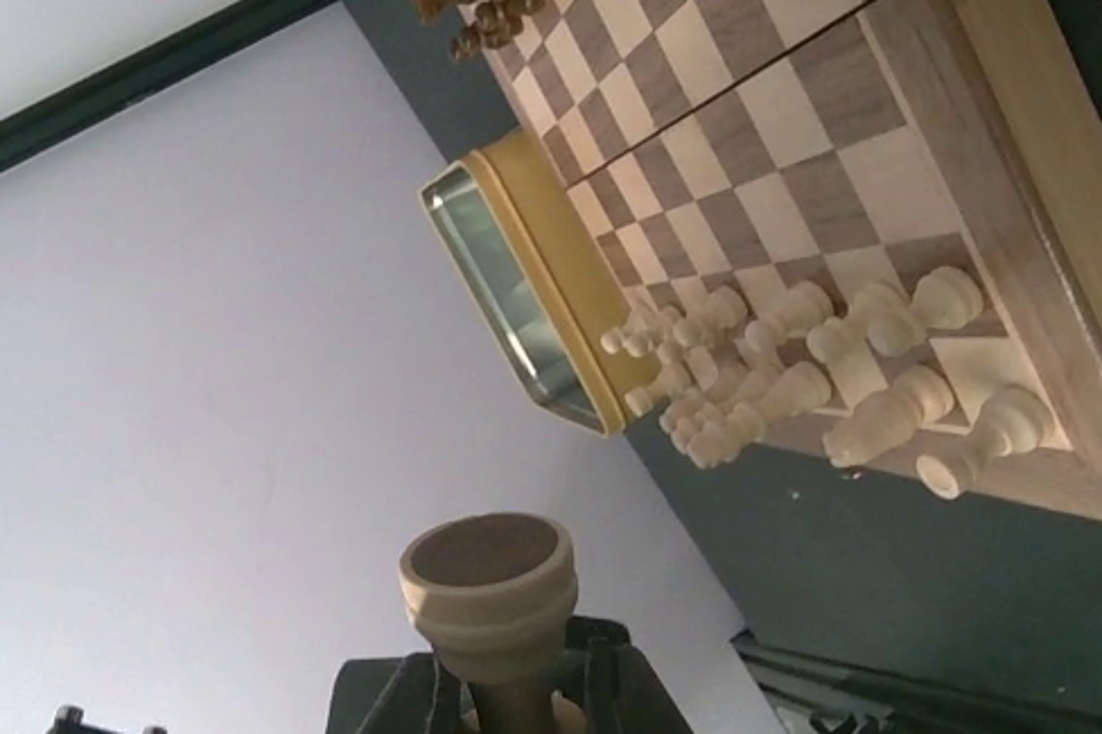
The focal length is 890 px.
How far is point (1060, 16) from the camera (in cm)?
18.7
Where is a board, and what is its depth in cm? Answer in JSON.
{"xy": [780, 91], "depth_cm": 24.6}
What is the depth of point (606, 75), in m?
0.338
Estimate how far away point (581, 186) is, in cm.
42.7
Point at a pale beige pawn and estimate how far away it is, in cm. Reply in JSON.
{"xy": [1015, 418], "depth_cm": 22.2}
